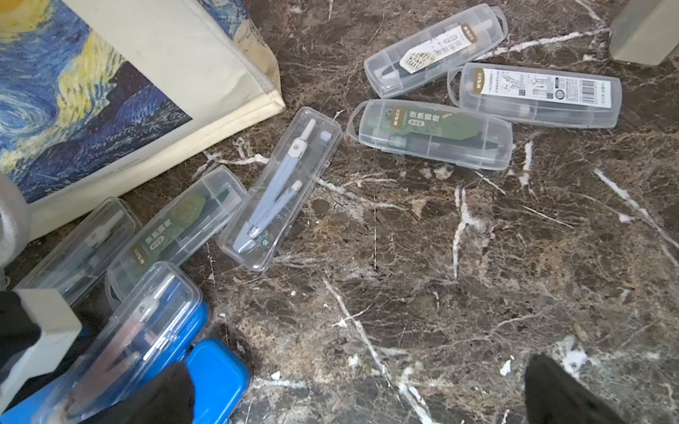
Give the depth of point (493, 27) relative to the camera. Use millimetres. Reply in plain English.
Roughly 291mm from the viewpoint.
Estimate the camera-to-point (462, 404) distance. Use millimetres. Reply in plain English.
Roughly 253mm from the viewpoint.
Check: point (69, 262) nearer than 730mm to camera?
Yes
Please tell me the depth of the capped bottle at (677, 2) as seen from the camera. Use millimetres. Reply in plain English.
218mm from the camera.
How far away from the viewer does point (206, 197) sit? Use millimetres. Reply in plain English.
It's roughly 298mm from the lens.
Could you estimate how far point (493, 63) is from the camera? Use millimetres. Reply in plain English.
Looks like 302mm.
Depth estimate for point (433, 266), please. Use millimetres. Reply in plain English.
It's 274mm away.
